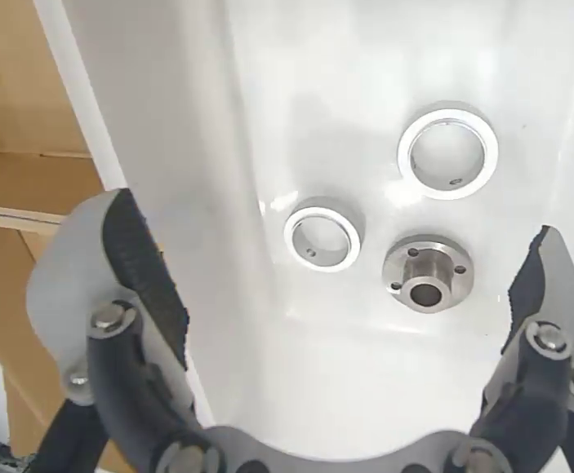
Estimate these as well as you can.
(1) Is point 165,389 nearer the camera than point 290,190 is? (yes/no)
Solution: yes
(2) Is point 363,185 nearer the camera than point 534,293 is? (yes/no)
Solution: no
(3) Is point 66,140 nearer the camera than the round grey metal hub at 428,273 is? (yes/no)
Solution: no
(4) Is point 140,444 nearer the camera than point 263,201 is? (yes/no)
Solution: yes
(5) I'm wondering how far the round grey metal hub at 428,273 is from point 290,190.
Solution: about 9.6 centimetres
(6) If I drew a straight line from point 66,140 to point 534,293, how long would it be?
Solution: about 29.9 centimetres
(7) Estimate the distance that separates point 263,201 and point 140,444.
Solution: about 19.3 centimetres
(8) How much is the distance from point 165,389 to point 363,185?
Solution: about 16.8 centimetres
